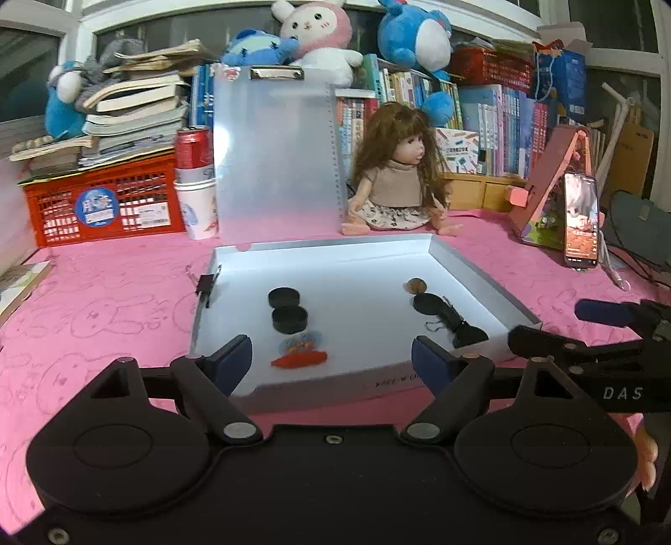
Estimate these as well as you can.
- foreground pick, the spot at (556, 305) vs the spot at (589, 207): spot at (556, 305)
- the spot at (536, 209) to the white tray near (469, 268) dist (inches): 10.5
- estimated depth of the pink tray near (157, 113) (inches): Not visible
